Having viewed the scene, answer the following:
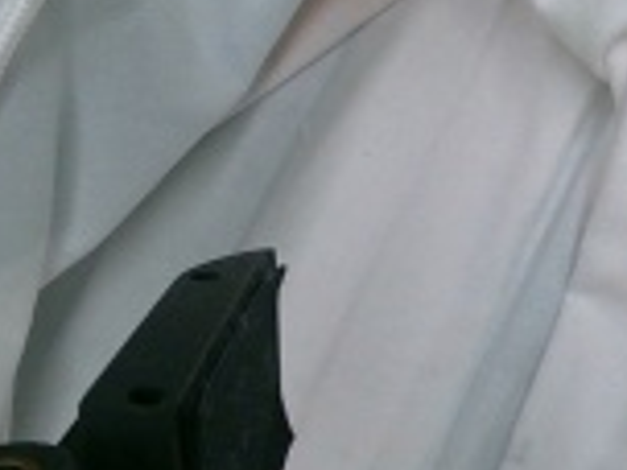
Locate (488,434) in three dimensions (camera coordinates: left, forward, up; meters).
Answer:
(-0.038, 0.186, -0.043)

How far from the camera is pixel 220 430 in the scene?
3.33 inches

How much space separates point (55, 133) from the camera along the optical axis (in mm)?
195

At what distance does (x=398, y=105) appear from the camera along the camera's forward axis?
0.231 meters

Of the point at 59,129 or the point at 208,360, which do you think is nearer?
the point at 208,360

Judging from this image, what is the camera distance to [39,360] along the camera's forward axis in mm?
239

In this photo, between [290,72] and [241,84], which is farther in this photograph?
[290,72]

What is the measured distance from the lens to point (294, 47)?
0.242 m

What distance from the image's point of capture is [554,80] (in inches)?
8.56

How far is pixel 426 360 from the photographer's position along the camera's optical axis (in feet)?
0.681

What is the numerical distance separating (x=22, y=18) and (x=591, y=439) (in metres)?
0.133

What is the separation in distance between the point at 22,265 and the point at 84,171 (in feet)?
0.084

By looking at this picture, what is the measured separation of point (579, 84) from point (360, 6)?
2.46 inches

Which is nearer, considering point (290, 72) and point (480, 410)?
point (480, 410)

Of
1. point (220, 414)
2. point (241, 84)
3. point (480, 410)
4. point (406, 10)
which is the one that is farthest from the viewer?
point (406, 10)

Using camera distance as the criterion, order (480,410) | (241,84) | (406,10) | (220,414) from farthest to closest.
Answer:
(406,10) → (241,84) → (480,410) → (220,414)

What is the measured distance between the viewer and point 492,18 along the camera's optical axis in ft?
0.756

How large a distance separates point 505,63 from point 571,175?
3.6 centimetres

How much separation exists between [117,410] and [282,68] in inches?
6.84

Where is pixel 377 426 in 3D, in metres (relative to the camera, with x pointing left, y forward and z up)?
(-0.015, 0.207, -0.045)

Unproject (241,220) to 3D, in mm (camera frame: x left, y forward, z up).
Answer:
(18, 236, 3)

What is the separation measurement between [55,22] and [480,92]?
0.326 feet

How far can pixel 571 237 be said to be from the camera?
195 millimetres
